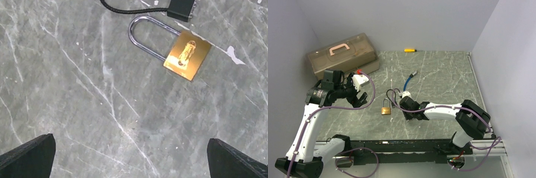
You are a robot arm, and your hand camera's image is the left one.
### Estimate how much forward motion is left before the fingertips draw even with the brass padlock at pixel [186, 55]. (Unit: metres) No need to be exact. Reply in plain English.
Around 0.21 m forward.

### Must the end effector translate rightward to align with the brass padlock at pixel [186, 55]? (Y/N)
Y

